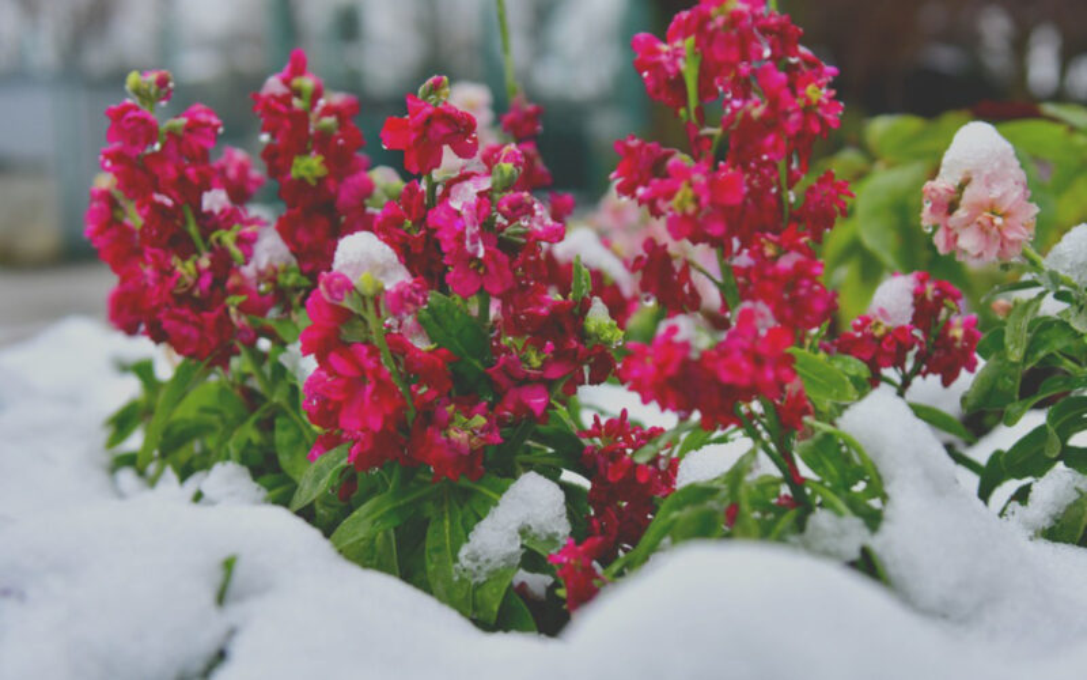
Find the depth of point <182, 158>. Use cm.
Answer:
The depth is 68.6 cm.
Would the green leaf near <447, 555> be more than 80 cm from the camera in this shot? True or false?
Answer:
false
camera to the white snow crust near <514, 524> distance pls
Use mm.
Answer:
It's 576 mm away.
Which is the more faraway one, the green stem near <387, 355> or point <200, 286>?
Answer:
Point <200, 286> is more distant.
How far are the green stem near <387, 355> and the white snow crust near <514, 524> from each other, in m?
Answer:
That's roughly 0.093 m.
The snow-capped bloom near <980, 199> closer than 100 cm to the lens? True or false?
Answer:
true
